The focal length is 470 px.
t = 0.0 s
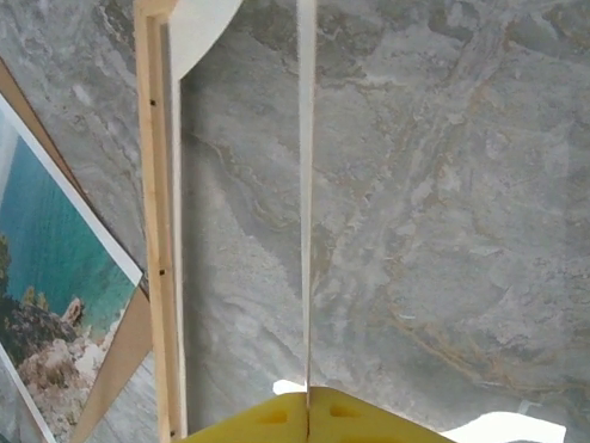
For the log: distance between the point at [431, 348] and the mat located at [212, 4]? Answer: 26.5 cm
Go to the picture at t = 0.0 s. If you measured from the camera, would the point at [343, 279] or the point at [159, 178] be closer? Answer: the point at [343, 279]
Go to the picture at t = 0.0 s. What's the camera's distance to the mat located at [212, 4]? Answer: 32.4 cm
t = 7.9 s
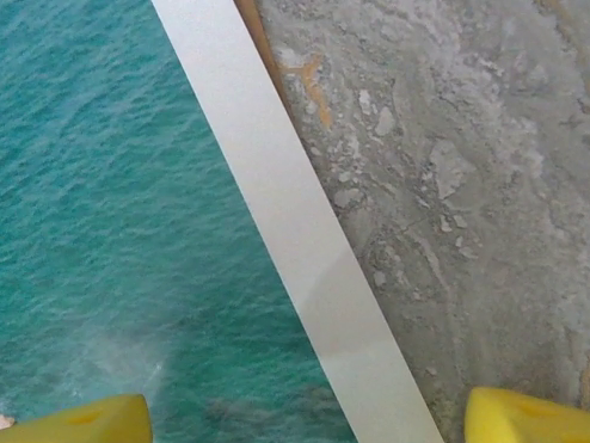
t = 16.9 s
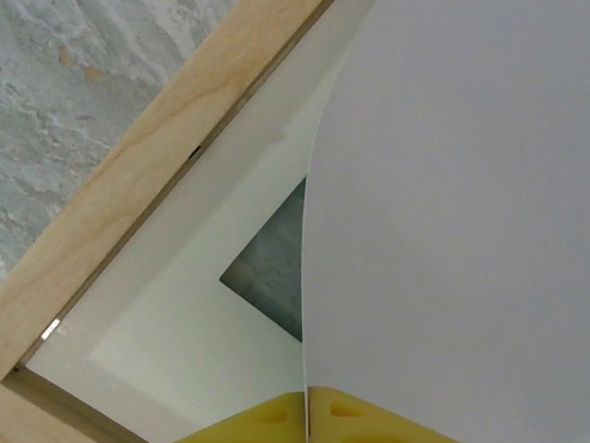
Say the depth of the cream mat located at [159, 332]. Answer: 13.3 cm
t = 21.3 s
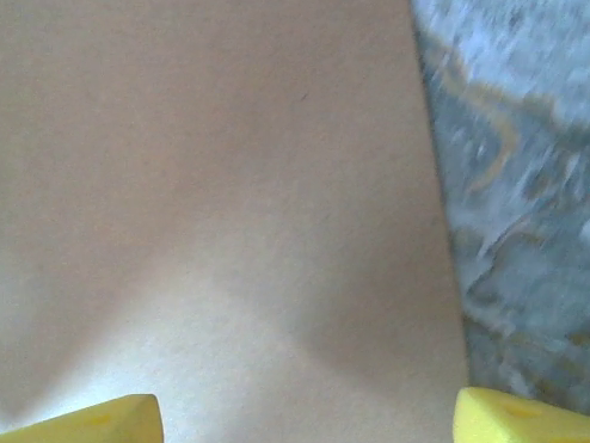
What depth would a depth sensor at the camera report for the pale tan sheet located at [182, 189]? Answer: 12.4 cm
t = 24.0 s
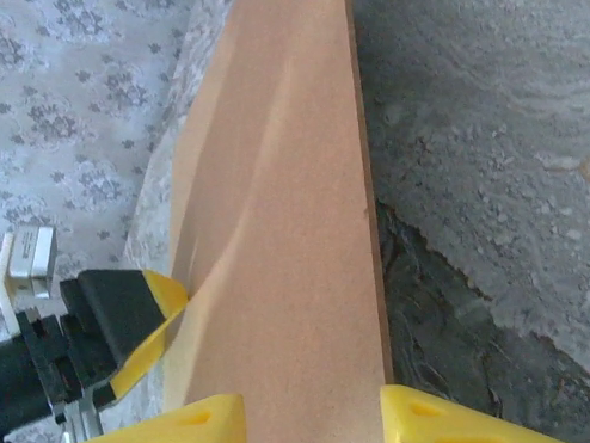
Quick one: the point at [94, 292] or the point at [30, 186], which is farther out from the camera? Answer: the point at [30, 186]
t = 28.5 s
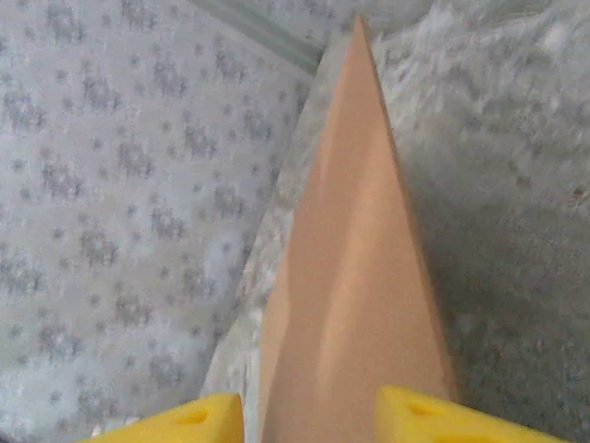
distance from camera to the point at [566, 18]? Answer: 26.3 cm
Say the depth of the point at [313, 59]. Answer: 66.7 cm
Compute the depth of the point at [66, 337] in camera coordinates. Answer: 53.4 cm
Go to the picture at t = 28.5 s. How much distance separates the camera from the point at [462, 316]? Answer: 24.3 cm
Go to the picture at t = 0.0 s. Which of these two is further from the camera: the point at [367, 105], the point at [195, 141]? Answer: the point at [195, 141]
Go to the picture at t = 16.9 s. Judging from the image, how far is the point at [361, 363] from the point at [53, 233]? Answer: 9.2 cm
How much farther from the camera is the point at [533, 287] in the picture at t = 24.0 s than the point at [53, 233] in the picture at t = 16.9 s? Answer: 2.6 cm
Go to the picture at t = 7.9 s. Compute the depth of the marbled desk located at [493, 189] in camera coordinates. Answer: 9.1 cm
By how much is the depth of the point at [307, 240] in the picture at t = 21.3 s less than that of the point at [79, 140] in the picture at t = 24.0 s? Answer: 42.5 cm
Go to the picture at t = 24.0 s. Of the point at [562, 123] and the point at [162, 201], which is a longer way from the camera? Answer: the point at [162, 201]
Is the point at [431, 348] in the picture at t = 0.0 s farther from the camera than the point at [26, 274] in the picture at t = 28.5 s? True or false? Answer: false
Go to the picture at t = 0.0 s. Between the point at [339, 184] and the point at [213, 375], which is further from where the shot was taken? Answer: the point at [213, 375]
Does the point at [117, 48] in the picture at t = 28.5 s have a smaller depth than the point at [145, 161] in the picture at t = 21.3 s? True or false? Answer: false
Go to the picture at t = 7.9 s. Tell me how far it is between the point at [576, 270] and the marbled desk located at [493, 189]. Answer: 2.2 cm
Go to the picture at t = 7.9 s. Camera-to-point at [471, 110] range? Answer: 9.2 cm
